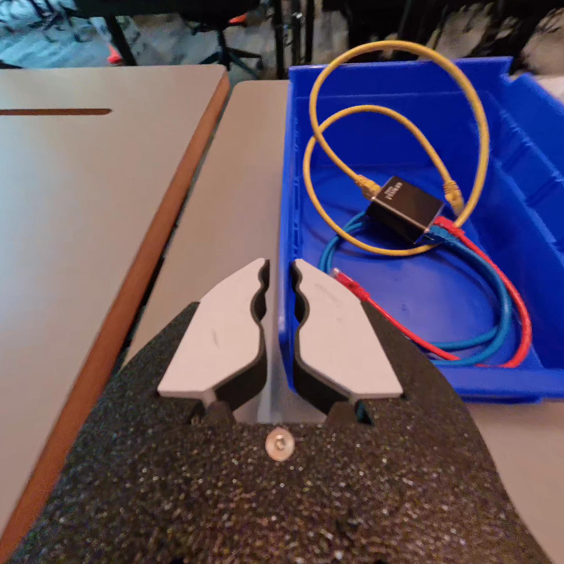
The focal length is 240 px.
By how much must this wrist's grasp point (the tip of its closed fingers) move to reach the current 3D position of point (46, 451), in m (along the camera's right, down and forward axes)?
(-0.155, 0.123, 0.014)

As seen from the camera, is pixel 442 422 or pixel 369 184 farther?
pixel 369 184

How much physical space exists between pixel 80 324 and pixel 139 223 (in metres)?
0.111

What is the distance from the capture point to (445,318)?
0.204 m

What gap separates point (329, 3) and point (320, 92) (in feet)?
4.569

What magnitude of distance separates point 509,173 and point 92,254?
1.317 ft

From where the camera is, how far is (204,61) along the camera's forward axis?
1.999 metres

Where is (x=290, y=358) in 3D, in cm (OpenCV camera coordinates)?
(0.5, 4.0, 12.4)

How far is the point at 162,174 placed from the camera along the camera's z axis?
11.33 inches

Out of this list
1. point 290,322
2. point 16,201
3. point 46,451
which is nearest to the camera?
point 290,322

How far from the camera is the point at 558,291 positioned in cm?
17.4

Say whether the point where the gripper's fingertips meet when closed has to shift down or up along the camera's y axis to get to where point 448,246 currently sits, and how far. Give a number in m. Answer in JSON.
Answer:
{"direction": "up", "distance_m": 0.024}

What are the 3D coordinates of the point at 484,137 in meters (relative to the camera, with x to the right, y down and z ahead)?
(0.191, -0.137, 0.223)

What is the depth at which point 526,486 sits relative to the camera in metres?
0.151

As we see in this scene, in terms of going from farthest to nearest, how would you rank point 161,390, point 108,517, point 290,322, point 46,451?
1. point 46,451
2. point 290,322
3. point 161,390
4. point 108,517

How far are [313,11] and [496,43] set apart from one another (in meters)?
1.097

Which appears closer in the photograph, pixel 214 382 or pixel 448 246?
pixel 214 382

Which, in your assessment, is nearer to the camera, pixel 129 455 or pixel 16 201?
pixel 129 455

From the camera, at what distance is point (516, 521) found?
4.2 cm

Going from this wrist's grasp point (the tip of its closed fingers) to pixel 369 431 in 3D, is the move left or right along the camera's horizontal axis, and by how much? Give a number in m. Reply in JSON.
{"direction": "right", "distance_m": 0.019}

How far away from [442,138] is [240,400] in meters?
0.355

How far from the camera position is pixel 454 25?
2.496 m

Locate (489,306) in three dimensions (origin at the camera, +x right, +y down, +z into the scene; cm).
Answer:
(18.1, 2.1, 20.7)

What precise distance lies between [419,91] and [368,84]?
56 mm

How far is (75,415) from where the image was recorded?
174 millimetres

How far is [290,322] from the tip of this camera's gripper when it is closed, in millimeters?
35

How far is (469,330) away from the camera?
19.7 centimetres
